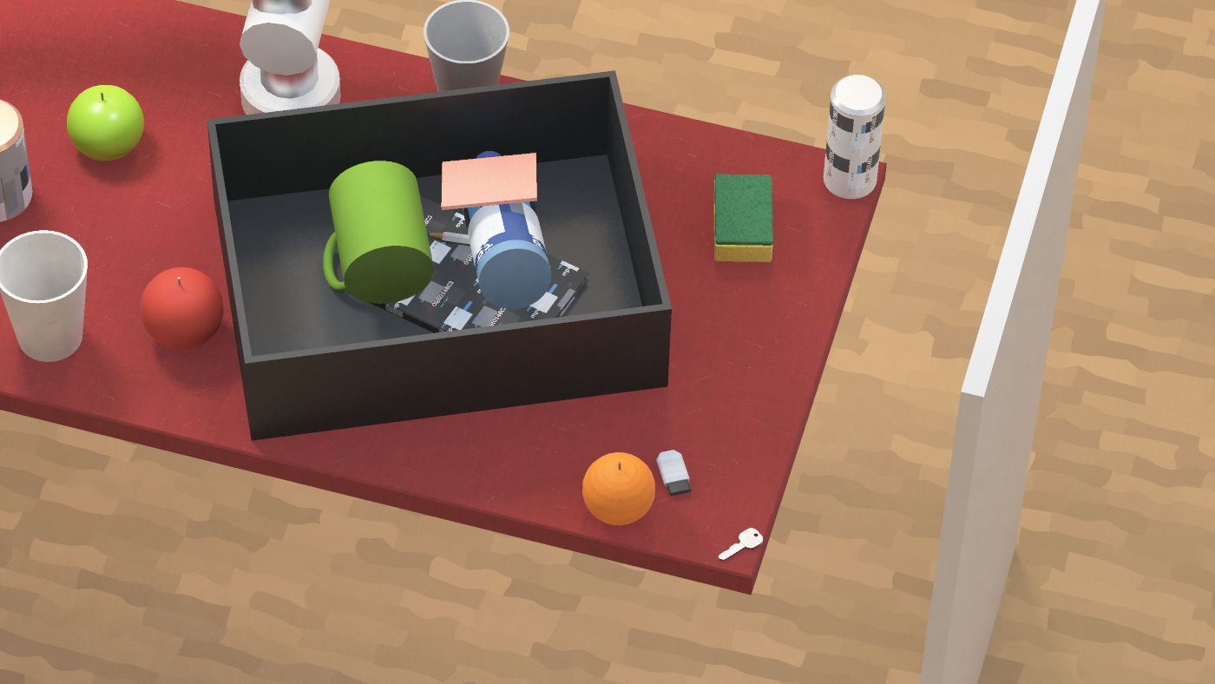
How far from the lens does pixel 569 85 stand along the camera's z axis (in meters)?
4.097

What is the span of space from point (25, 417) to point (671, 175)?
0.944 meters

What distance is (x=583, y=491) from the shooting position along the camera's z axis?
12.779ft

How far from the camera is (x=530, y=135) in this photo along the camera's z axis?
4.146 m

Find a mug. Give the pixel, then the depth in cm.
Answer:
(378, 233), 399.0 cm

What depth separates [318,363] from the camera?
3.893m

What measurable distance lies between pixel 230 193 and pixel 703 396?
518 millimetres

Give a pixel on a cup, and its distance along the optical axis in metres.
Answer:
[44, 292], 4.035 metres

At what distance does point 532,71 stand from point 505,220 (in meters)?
1.096

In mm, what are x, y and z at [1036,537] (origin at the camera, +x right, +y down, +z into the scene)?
(476, 217, 4661)

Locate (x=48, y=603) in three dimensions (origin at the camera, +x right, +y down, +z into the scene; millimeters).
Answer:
(-610, 285, 4582)

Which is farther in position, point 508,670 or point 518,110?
point 508,670

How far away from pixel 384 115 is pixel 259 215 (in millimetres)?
166

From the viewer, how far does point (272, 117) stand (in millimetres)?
4057

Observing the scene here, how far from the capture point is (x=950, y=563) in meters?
3.761

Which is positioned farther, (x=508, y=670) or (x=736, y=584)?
(x=508, y=670)

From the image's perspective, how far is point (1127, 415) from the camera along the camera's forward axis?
15.642 ft

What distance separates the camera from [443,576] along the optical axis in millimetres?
4614
